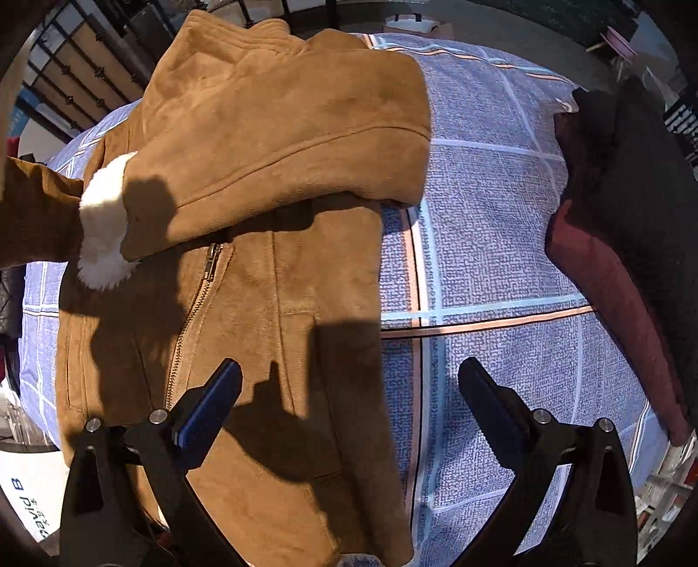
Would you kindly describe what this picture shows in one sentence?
A two-fingered gripper is above a brown suede-like jacket with white fleece trim, lying on a blue checked cloth in sunlight, with dark and maroon clothing to the right.
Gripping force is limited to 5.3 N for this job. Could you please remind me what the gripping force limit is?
The gripping force limit is 5.3 N.
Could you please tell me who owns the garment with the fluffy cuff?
Sorry, I can't tell.
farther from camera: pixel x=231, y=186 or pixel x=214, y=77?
pixel x=214, y=77
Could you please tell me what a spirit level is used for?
A spirit level is used to check whether a surface is perfectly horizontal or vertical.
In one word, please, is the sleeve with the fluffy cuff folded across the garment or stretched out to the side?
Folded
